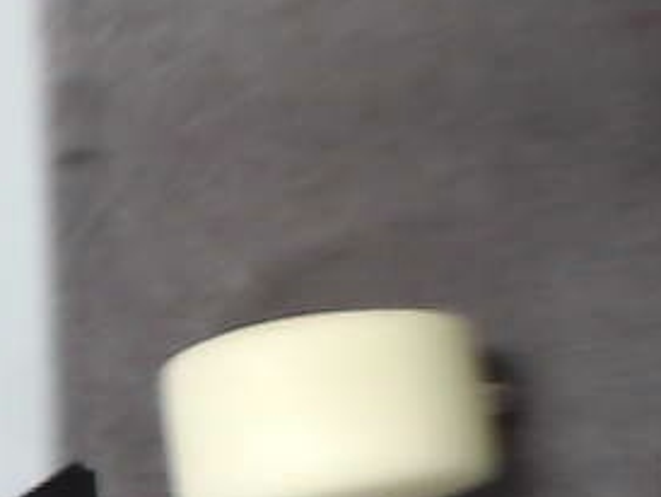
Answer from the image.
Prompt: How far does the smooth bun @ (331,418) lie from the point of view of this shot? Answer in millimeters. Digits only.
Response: 192

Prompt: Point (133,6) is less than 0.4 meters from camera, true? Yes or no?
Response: yes

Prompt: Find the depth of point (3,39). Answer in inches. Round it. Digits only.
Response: 10

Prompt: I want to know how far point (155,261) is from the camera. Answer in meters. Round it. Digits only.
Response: 0.25

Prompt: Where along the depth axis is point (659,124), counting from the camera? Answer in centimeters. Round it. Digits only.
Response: 25

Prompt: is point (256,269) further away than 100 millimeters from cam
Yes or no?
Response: yes

